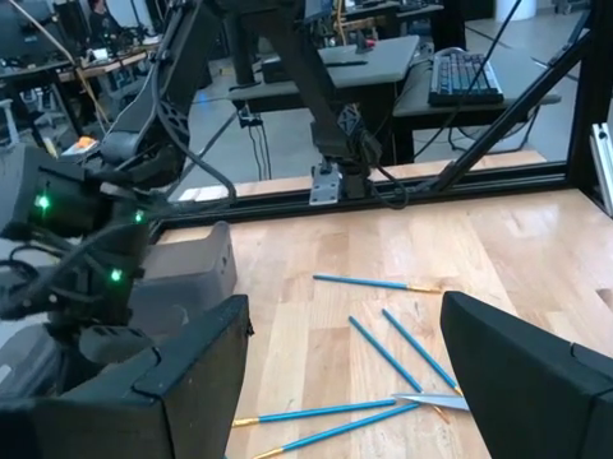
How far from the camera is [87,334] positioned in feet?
1.093

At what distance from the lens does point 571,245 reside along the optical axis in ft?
1.782

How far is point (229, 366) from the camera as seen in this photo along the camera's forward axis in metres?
0.088

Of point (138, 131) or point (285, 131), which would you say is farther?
point (285, 131)

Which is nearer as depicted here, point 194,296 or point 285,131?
point 194,296

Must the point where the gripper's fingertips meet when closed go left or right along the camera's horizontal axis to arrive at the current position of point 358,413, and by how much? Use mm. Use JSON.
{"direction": "right", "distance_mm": 38}

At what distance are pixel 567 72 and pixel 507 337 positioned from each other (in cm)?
64.9

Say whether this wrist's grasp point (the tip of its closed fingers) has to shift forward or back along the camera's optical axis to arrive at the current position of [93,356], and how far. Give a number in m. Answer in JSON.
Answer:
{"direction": "forward", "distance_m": 0.213}

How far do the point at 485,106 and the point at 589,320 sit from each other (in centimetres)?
58.2

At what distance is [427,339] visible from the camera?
447 millimetres

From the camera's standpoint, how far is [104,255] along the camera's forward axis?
1.188 feet

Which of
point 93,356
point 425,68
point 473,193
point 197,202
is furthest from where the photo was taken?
point 425,68

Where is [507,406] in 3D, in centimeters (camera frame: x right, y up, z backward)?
(3.8, -3.3, -7.7)

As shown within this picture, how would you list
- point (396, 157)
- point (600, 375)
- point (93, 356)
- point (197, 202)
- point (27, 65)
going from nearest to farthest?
point (600, 375)
point (93, 356)
point (197, 202)
point (396, 157)
point (27, 65)

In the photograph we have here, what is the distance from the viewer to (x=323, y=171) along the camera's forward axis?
0.826m

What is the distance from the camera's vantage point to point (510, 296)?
0.482 meters

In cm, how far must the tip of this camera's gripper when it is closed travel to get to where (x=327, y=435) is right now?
30.5

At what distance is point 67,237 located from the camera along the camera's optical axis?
1.142 feet

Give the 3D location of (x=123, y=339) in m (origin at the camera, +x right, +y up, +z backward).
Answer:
(-0.151, -0.091, -0.336)

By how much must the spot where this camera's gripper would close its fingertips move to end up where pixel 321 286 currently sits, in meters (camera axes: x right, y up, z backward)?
(0.010, -0.056, -0.447)

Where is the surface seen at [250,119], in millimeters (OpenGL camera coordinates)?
(-159, 315, -1181)

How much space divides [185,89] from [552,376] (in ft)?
1.362

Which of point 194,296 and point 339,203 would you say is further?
point 339,203

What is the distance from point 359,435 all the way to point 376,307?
6.60 inches

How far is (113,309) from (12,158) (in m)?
0.150

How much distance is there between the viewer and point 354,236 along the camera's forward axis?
649 mm

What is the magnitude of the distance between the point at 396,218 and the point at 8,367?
1.797 ft
